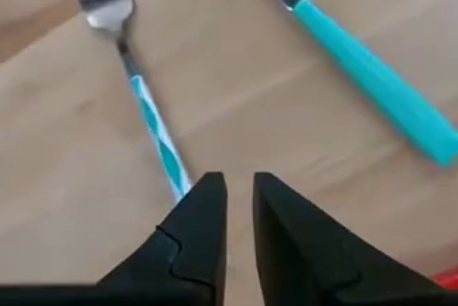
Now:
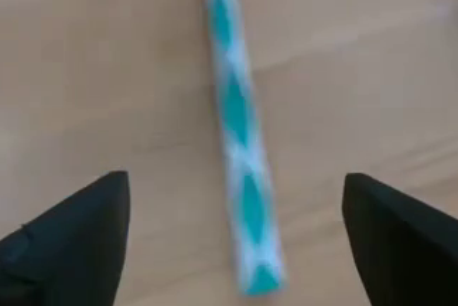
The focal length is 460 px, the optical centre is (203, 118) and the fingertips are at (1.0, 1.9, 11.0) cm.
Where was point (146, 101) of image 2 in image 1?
[120, 168]
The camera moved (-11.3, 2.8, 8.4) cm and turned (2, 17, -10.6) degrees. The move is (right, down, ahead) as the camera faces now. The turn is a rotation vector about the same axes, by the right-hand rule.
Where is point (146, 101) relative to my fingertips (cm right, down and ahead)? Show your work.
Match in image 1: (120, 168)
Lens distortion: small
Corrected for the turn = (120, 168) rotated by (-2, -17, 10.6) degrees = (-44, 159)
Parallax in x = -44 − 146 = -190 px
Pixels from centre = -44 − 203 = -247 px
Depth = (focal length × move right − pixels from centre × move ahead) ÷ parallax = (460 × (-11.3) − (-247) × 8.4) ÷ (-190) = (-5198 − (-2074.8)) ÷ (-190) = -3123.2 ÷ (-190) = 16.4 cm
Right of the camera = (x − centre x) × depth ÷ focal length = (146 − 203) × 16.4 ÷ 460 = -2.0 cm
Down from the camera = (y − centre y) × depth ÷ focal length = (101 − 118) × 16.4 ÷ 460 = -0.6 cm
From the fingertips = (right, down, depth) − fingertips = (-2.0, -0.6, 16.4) − (1.0, 1.9, 11.0) = (-3.0, -2.5, 5.4) cm
Is that point where the fingertips would close? no
